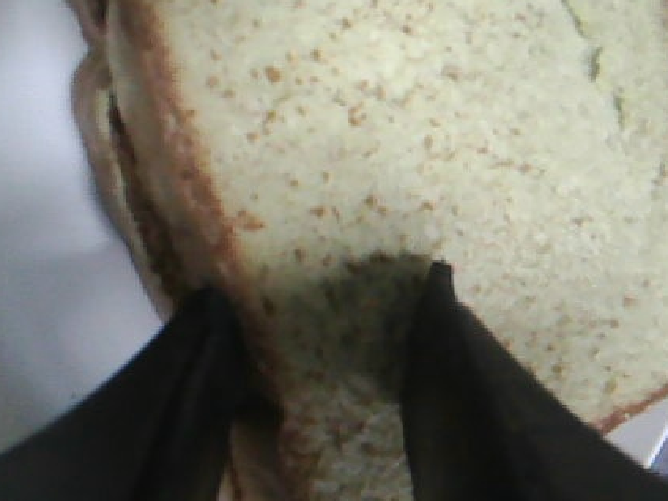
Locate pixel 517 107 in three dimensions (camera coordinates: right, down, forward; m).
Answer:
(0.033, -0.025, 0.136)

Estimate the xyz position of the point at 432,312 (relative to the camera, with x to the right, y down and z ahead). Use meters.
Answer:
(0.015, 0.009, 0.117)

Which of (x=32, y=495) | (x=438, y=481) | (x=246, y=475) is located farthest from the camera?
(x=246, y=475)

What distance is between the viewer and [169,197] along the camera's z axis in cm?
11.5

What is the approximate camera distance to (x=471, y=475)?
92 mm

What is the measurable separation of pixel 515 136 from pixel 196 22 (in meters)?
0.061

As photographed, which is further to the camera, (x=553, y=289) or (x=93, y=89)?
(x=553, y=289)

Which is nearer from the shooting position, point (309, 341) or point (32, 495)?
point (32, 495)

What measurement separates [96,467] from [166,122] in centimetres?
5.1

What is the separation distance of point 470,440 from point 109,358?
0.241 feet

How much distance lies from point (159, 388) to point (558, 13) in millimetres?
98

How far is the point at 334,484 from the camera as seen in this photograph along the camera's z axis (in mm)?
124

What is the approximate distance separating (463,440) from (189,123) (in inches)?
2.18

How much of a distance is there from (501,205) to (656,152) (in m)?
0.041

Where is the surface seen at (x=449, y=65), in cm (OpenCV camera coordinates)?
(2.0, -3.1, 12.8)

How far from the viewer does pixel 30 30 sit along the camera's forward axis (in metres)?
0.126

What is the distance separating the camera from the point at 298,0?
0.374ft

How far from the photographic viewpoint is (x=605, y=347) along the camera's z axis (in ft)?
0.496

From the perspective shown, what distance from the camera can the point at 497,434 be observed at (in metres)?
0.084

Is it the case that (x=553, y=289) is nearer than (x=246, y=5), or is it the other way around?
(x=246, y=5)

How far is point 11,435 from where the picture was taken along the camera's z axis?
128 millimetres

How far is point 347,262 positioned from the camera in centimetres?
12.1

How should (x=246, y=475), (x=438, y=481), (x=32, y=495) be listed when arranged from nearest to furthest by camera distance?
1. (x=32, y=495)
2. (x=438, y=481)
3. (x=246, y=475)
